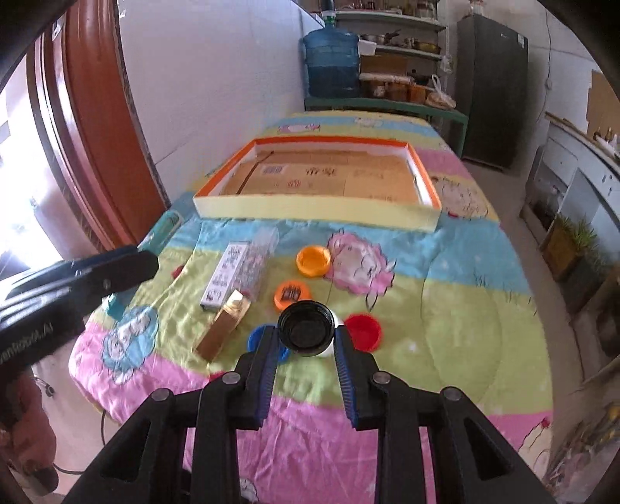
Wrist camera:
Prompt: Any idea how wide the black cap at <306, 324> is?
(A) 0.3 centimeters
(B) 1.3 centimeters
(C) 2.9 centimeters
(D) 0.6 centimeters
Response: C

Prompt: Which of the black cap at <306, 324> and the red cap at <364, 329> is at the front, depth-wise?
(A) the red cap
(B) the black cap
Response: B

